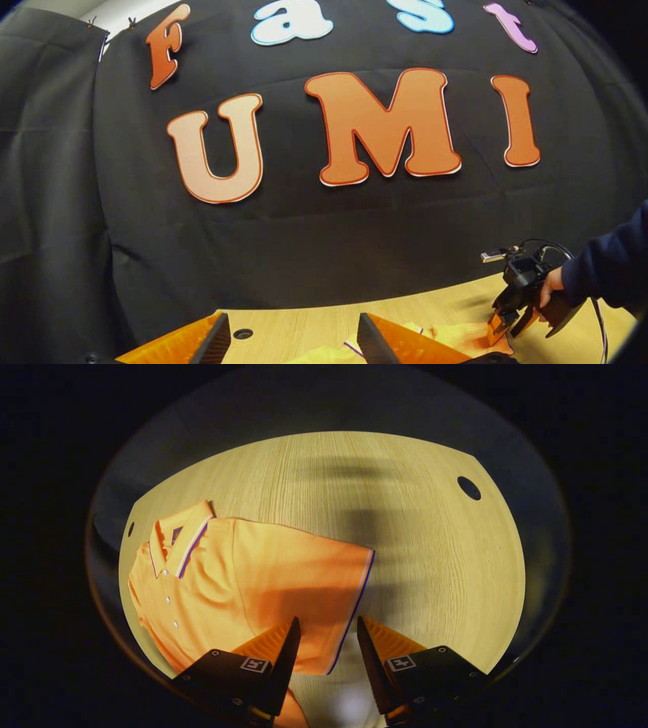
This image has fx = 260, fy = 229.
Input: Is distance camera to the black cloth wall near 292,252 smaller than 40 inches?
A: Yes
B: No
Output: A
Input: Give me the depth of the spot at 177,276.
A: 18.3 inches
B: 25.8 inches
Output: B
Input: Say the depth of the spot at 342,268.
A: 42.7 inches
B: 16.5 inches
C: 26.5 inches
Output: C
Input: Camera-to-spot at 407,230 range?
A: 66.2 inches
B: 26.0 inches
C: 41.5 inches
Output: B
Input: Find the real distance, not the image one, between the spot at 446,169 and the black cloth wall near 292,252.
A: 19.7 inches
B: 11.0 inches
Output: A
Input: What is the depth value of the spot at 446,169?
A: 14.2 inches
B: 24.3 inches
Output: B
